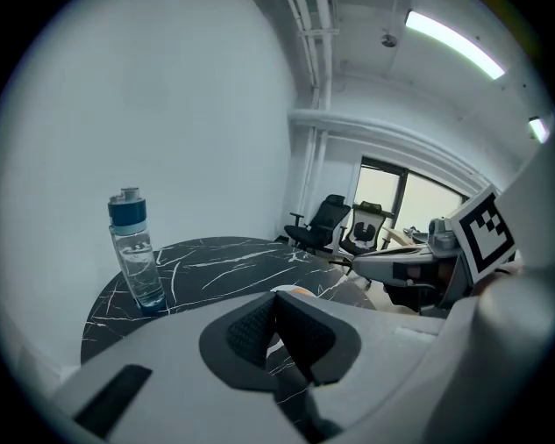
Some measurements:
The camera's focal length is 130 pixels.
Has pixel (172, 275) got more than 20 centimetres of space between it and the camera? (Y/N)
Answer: Y
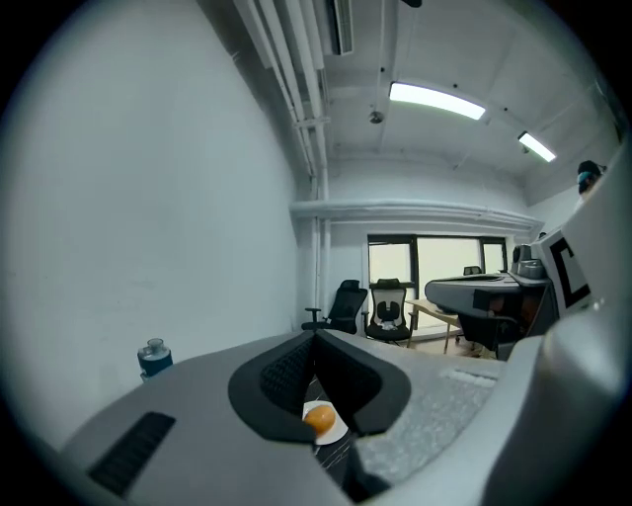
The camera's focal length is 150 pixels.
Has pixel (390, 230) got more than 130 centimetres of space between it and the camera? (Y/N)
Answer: Y
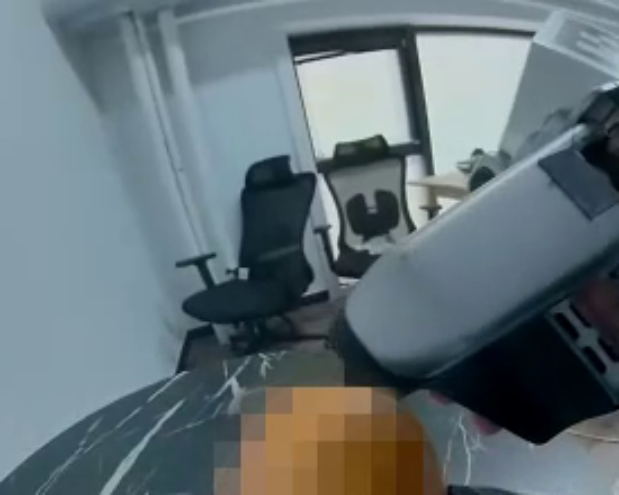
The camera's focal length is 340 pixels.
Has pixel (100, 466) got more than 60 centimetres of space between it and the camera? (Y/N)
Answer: N
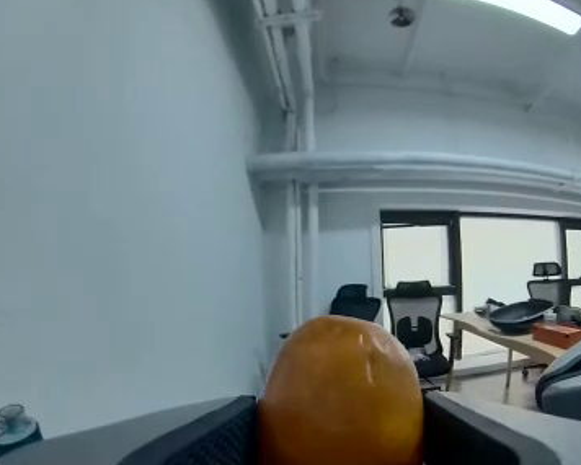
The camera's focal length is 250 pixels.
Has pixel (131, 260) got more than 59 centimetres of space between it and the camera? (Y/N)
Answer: Y
